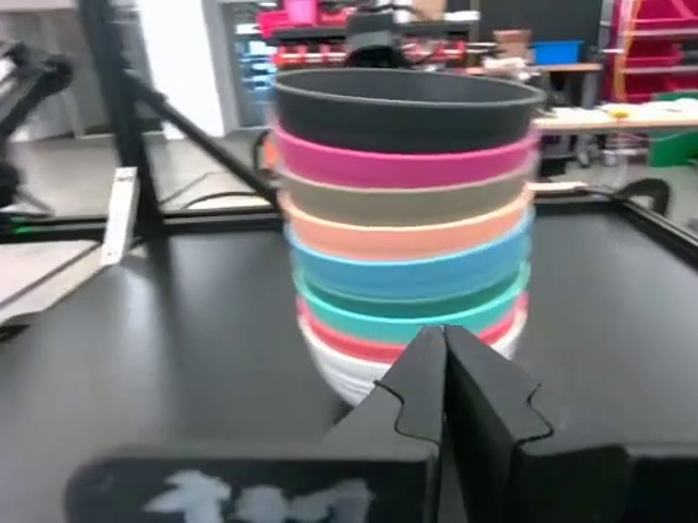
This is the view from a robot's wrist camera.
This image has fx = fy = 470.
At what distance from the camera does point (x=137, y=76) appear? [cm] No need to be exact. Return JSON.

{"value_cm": 70}

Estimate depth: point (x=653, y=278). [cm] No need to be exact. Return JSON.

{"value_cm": 51}

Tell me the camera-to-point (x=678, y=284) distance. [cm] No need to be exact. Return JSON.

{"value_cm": 49}

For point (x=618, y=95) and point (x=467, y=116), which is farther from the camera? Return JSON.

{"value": "point (x=618, y=95)"}

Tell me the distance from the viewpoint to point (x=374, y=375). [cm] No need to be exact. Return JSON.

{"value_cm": 28}

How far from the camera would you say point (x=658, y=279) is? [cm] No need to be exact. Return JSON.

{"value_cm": 50}

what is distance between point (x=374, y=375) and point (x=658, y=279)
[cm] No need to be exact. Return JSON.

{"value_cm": 41}

